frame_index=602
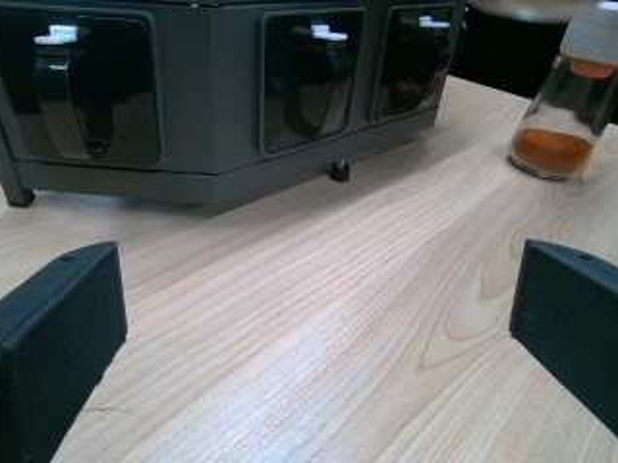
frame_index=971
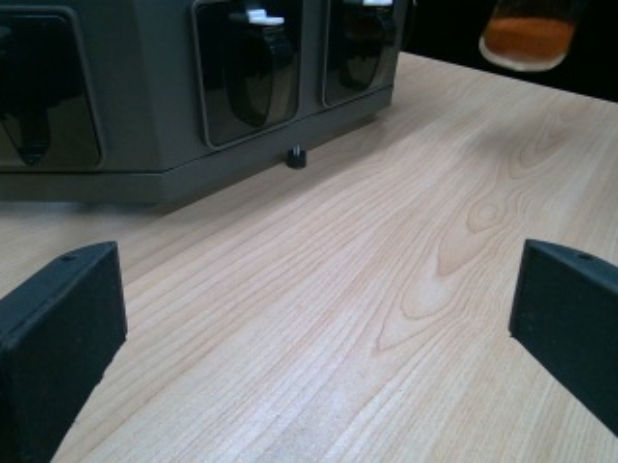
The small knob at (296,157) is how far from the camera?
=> 33.4 cm
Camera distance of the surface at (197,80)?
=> 23.2 cm
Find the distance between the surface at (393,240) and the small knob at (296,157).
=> 11.0 cm
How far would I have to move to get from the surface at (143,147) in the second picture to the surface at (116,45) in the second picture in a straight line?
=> 5.5 cm
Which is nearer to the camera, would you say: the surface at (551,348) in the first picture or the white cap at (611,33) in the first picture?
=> the surface at (551,348) in the first picture
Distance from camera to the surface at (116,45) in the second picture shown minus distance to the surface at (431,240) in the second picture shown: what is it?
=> -7.4 cm
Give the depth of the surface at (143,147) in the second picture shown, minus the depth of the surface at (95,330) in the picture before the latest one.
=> 15.4 cm
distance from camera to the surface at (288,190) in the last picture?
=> 31.0 cm
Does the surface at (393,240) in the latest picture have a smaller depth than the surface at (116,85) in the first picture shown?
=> no
